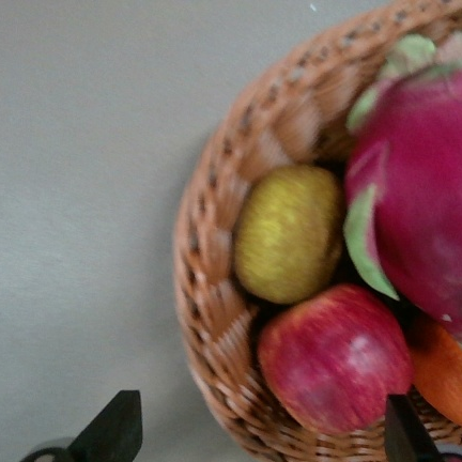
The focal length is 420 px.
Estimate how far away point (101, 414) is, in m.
0.128
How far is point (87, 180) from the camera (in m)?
0.228
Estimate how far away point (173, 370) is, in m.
0.251
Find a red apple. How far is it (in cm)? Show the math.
Position in the image: (333, 353)
Edge pixels: (274, 394), (400, 331)
Size in pixels = √((400 − 274)² + (394 − 331)²) = 141 px
Physical size ≈ 6.6 cm
Distance = focal length × physical size ÷ size in pixels = 420 × 6.6 ÷ 141 = 19.7 cm
